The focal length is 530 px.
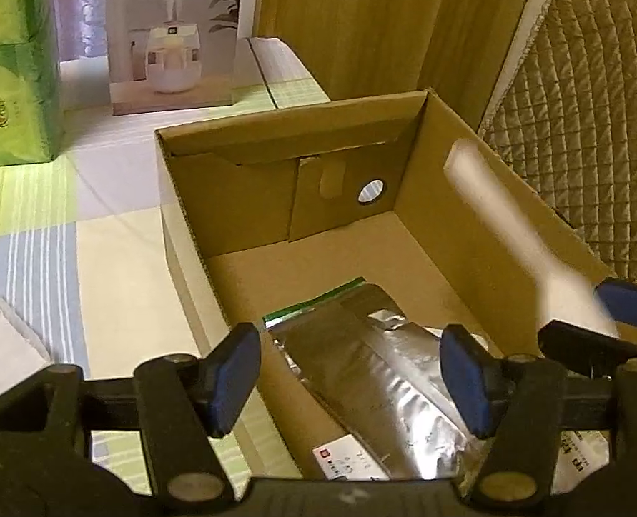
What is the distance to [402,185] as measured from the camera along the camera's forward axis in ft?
1.519

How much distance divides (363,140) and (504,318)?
172 mm

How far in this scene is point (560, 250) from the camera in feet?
1.036

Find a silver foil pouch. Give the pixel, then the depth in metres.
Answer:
[384,385], 0.308 metres

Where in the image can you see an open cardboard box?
(192, 208)

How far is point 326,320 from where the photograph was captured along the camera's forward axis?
1.132ft

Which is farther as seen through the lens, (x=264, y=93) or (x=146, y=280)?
(x=264, y=93)

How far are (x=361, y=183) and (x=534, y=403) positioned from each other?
36.4 centimetres

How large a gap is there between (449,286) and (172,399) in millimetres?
374

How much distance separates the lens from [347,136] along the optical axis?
1.265 ft

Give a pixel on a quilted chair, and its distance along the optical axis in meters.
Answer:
(635,128), 0.653 meters

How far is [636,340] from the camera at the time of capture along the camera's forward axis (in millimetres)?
274

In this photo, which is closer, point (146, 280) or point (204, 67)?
point (146, 280)

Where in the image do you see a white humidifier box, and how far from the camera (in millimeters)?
[173,14], 462 millimeters

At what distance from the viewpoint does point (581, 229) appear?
30.25 inches

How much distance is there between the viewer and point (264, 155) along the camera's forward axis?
0.364 metres

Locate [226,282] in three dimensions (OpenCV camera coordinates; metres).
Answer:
(-0.071, 0.019, 0.412)

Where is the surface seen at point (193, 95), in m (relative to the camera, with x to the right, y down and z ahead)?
(-0.135, -0.171, 0.542)

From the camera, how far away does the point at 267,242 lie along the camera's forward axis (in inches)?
17.28

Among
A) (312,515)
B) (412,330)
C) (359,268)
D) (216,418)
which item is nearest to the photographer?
(312,515)

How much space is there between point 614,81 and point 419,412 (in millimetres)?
634
